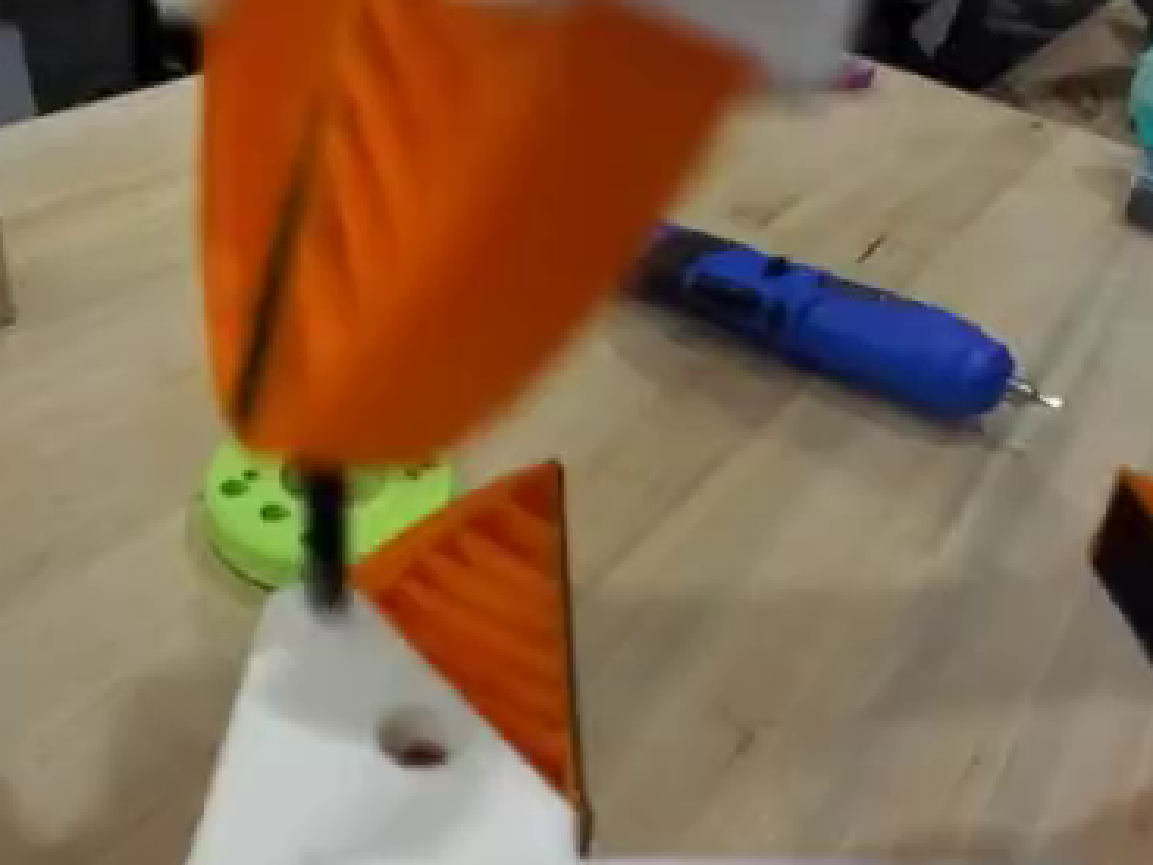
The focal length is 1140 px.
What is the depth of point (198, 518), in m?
0.408
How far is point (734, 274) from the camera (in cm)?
54.2
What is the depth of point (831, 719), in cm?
37.5
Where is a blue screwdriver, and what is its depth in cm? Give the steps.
Pixel: (863, 336)
Opposite edges: (835, 376), (868, 289)
Span in the image = sqrt((868 - 835)^2 + (376 - 289)^2) = 93 px
Physical span: about 4.3 cm
Distance from the camera = focal length * physical span / span in the image = 1140 * 4.3 / 93 = 52.7 cm
